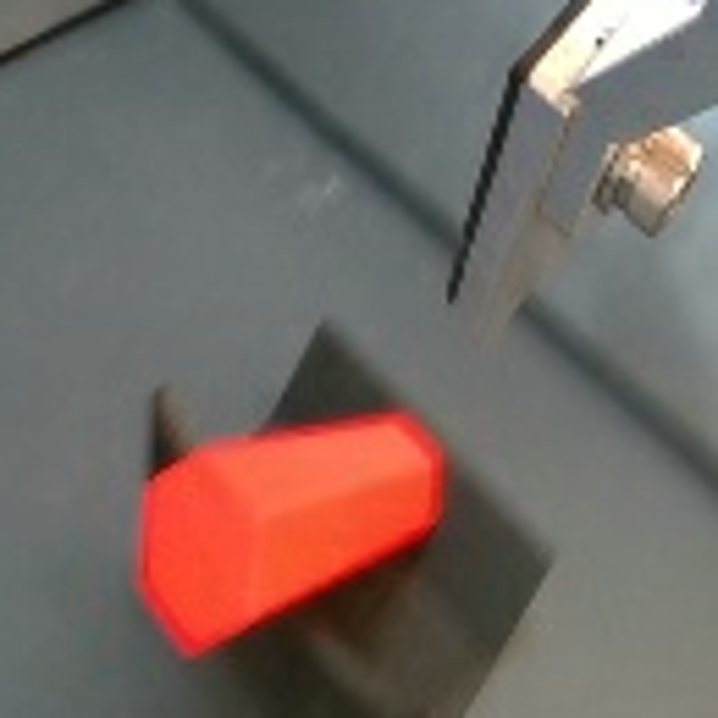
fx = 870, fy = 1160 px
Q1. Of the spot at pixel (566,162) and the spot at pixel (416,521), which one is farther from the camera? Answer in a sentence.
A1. My answer is the spot at pixel (416,521).

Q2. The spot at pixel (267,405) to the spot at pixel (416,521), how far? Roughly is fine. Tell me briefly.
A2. Looks like 4 inches.

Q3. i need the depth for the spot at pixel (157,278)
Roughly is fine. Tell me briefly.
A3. Estimated at 17 inches.

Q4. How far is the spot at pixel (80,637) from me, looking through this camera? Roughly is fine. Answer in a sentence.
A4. The spot at pixel (80,637) sits about 13 inches away.

